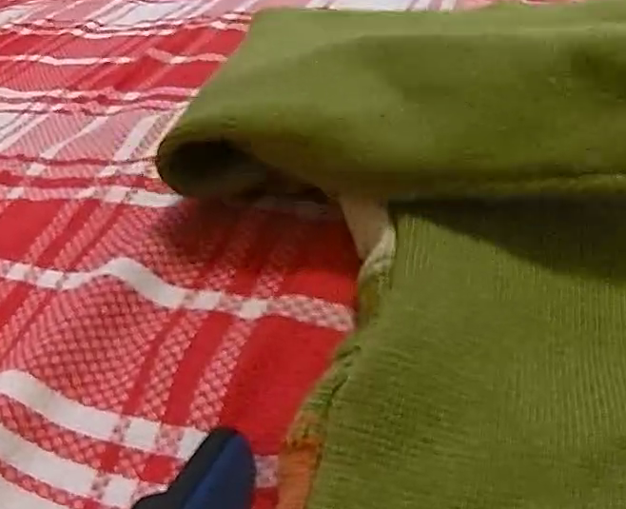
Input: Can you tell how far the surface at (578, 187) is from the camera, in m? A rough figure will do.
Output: 0.13
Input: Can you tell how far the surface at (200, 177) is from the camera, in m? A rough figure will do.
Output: 0.17
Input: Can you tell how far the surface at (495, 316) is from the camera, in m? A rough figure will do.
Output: 0.13
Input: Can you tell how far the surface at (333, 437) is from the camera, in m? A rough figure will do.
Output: 0.10
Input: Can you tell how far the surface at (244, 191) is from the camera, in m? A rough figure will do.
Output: 0.18
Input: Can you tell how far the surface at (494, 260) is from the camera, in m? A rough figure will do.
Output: 0.14
